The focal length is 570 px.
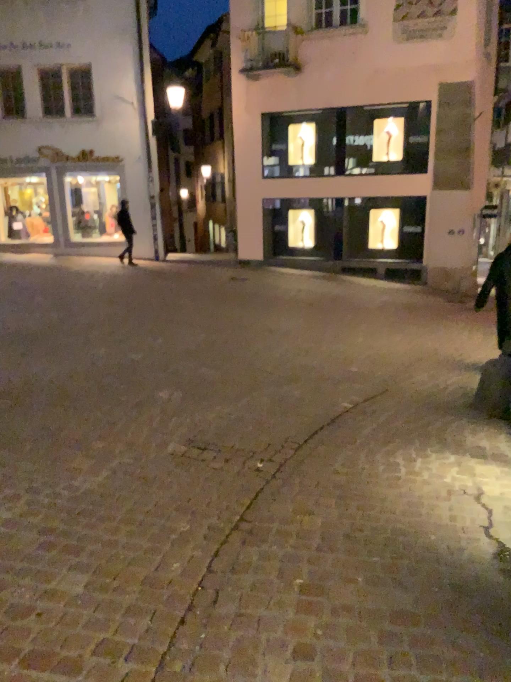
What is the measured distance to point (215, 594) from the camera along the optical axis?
2090 millimetres

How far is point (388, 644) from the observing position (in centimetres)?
180

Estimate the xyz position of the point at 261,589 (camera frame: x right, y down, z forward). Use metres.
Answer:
(0.02, 0.94, 2.12)

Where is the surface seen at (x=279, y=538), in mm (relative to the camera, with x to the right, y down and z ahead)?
(109, 888, 2480)

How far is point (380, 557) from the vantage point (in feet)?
7.61

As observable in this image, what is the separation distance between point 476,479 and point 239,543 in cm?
144

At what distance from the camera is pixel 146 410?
412 centimetres

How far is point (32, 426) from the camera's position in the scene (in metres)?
3.69

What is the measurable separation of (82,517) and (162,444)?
0.96 m

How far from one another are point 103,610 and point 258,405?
2.55 metres

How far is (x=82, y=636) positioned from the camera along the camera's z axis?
184cm

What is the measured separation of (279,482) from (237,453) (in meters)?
0.47

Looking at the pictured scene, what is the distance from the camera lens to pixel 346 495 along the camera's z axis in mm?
2912

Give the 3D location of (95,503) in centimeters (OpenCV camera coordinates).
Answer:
(-75, 81, 271)

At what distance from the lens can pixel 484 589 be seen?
6.90 feet

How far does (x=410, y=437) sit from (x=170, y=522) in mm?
1893

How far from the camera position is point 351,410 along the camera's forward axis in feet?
14.5
